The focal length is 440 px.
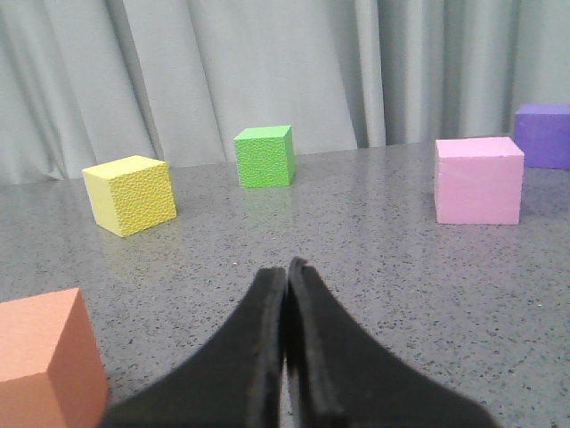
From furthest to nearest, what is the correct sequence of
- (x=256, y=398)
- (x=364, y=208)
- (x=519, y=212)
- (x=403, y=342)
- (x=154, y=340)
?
1. (x=364, y=208)
2. (x=519, y=212)
3. (x=154, y=340)
4. (x=403, y=342)
5. (x=256, y=398)

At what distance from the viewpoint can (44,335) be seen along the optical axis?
0.178m

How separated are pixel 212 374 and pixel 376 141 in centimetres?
60.9

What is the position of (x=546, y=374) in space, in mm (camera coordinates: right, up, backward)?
(124, -86, -210)

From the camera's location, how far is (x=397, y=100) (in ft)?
2.146

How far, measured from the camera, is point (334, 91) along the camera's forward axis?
626mm

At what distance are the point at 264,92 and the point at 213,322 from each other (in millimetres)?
415

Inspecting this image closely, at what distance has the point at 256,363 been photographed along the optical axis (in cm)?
7.1

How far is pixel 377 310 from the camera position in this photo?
271mm

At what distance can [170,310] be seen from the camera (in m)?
0.294

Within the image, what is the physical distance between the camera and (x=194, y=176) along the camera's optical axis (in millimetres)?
595

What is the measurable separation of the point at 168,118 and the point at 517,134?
0.446m

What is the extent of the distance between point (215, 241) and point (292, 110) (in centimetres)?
30.0

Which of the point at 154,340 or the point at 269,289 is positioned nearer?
the point at 269,289

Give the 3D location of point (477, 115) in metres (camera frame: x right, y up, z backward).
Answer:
(0.282, 0.115, -0.645)

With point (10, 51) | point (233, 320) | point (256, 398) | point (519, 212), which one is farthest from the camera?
point (10, 51)

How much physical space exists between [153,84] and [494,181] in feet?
1.484

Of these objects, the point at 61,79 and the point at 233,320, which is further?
the point at 61,79

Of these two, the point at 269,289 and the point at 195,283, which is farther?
the point at 195,283

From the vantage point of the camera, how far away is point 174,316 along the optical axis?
28.7cm

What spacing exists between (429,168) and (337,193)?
128mm

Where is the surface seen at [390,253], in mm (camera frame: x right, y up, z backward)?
(81, -46, -337)

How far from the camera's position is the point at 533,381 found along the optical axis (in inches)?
8.16
